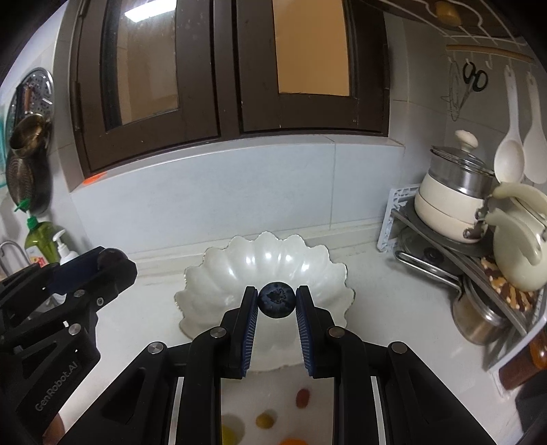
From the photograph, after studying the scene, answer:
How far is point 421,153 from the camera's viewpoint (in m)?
0.409

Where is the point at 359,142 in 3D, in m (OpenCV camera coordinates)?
(0.175, -0.196, 0.389)

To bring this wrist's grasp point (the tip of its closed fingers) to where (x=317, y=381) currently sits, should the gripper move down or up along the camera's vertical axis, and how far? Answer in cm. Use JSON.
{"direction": "down", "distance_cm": 17.4}

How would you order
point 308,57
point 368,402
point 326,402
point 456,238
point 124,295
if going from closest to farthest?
point 368,402
point 326,402
point 456,238
point 308,57
point 124,295

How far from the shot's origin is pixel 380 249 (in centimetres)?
45.8

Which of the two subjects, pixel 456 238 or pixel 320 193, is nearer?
pixel 456 238

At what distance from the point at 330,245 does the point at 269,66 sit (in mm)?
423

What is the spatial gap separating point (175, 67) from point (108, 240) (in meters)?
0.414

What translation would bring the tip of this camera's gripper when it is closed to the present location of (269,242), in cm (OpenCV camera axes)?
(-1.5, -2.2, 30.5)

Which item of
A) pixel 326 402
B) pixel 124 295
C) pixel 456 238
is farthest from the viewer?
pixel 124 295

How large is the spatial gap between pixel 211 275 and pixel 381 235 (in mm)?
376

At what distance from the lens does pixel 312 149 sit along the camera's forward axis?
37.3 cm

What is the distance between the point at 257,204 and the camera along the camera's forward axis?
41.7 cm

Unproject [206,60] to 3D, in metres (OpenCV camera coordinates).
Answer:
(-0.138, -0.343, 0.290)

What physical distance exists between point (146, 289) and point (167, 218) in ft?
0.566

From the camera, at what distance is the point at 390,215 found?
1.316 ft

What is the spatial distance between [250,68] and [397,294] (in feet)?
1.770

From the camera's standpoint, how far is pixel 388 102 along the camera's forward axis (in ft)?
1.280

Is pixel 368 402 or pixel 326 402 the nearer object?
pixel 368 402

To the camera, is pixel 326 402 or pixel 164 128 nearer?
pixel 326 402

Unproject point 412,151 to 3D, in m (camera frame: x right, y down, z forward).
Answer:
(0.330, -0.203, 0.404)

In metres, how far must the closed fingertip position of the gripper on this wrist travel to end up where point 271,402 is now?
0.216

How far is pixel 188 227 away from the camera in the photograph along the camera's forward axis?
414mm

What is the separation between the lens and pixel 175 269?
44.4 cm

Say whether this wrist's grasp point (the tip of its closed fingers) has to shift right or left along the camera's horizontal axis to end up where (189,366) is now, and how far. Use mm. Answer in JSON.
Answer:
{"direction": "left", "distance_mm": 31}

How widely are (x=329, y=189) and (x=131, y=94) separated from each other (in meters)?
0.491

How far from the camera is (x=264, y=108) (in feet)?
1.217
